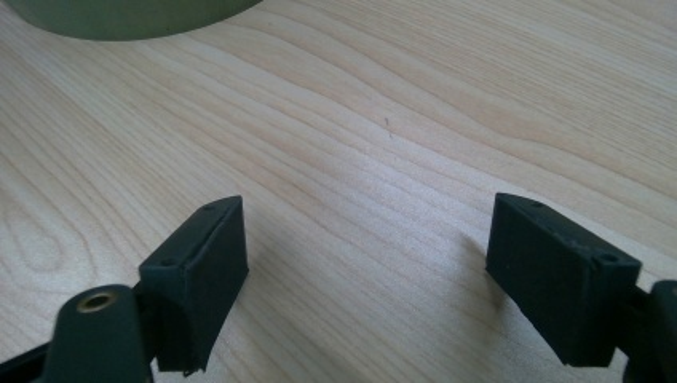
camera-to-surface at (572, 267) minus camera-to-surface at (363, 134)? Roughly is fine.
-7 cm.
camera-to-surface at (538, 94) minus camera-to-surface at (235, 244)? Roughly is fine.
5 cm.
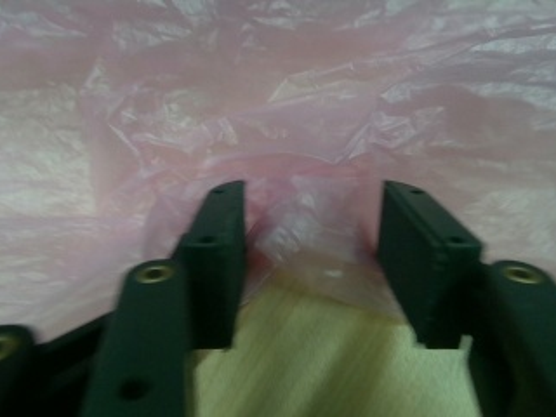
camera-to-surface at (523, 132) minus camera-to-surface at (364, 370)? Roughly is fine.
3 cm.
